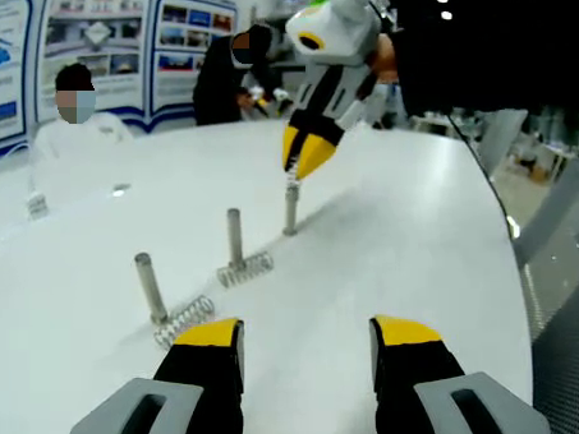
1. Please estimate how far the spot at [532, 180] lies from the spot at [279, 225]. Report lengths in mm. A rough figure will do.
approximately 4760mm
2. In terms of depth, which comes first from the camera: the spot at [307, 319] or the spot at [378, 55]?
the spot at [307, 319]
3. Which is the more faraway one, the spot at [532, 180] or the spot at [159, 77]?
the spot at [532, 180]
